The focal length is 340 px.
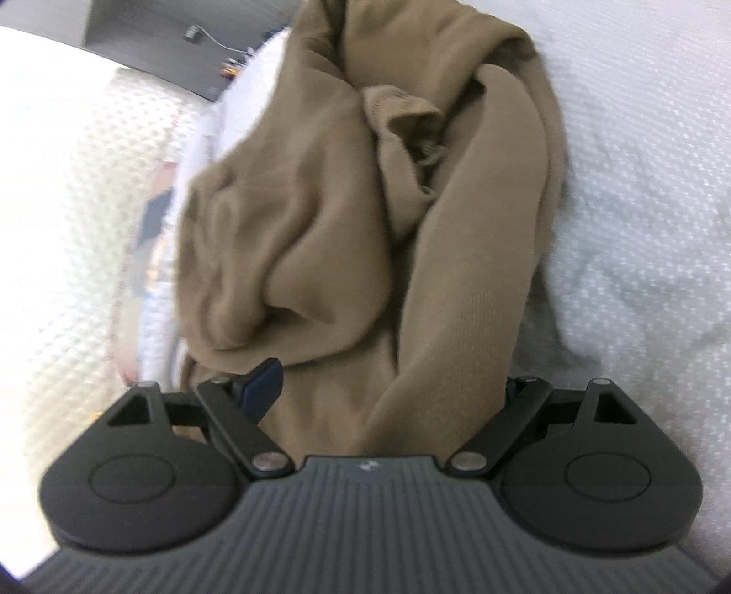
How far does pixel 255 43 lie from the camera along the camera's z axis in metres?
1.281

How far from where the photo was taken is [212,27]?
3.781 ft

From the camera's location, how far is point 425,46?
0.216m

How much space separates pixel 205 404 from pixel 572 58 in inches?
10.17

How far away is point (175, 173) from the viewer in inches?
38.11

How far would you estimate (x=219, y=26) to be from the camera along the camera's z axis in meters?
1.156

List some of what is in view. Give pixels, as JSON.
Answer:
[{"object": "bedspread", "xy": [640, 229]}]

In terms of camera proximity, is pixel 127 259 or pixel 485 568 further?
pixel 127 259

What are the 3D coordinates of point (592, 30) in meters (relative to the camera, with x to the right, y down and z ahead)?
(0.148, -0.173, 0.146)

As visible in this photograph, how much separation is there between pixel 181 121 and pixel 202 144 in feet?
1.676

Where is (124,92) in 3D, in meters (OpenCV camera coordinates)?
(-0.984, -0.764, 0.912)

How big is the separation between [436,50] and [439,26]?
1.04 inches

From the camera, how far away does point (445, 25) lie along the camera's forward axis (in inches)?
7.87

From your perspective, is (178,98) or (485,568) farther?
(178,98)

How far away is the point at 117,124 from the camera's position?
89.0cm

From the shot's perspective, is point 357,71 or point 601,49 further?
point 357,71

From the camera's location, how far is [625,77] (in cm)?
12.9

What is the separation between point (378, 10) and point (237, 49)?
1575 mm
